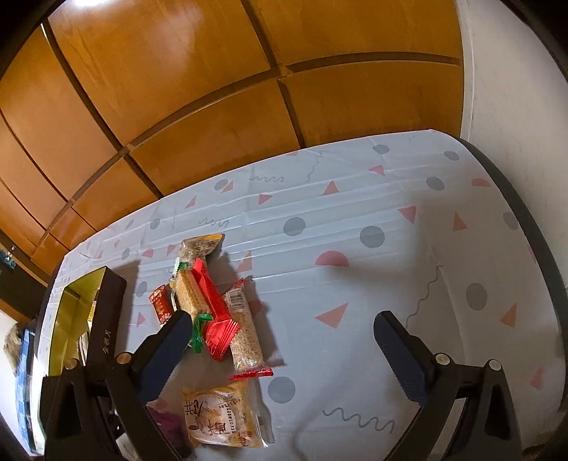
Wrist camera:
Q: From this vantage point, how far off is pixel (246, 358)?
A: 0.192 m
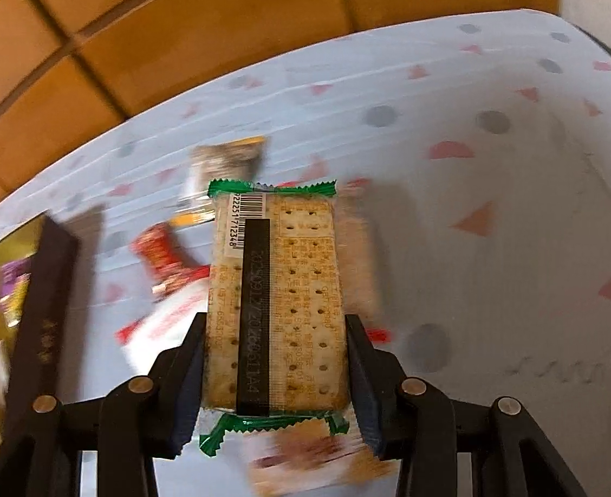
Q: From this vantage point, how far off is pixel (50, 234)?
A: 0.255 m
